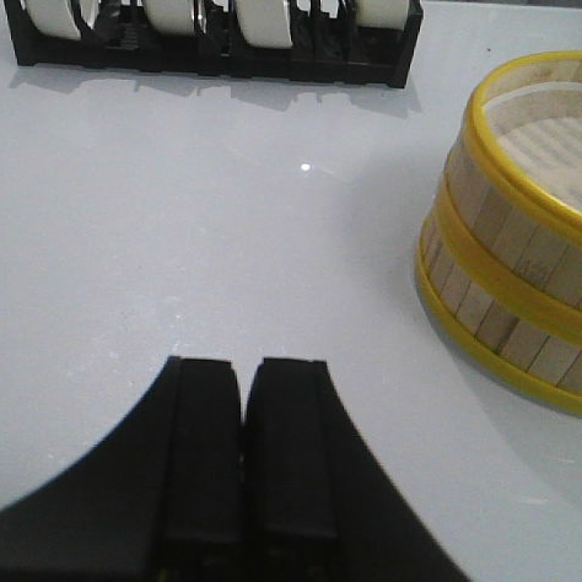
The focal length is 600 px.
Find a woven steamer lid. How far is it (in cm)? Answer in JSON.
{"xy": [527, 257], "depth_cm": 33.0}
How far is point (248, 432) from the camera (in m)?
0.10
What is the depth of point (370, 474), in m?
0.09
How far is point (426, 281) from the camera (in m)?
0.42
